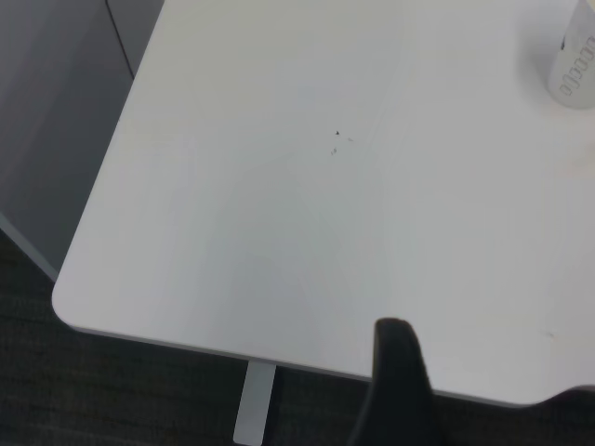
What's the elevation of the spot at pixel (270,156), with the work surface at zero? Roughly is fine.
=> about 0mm
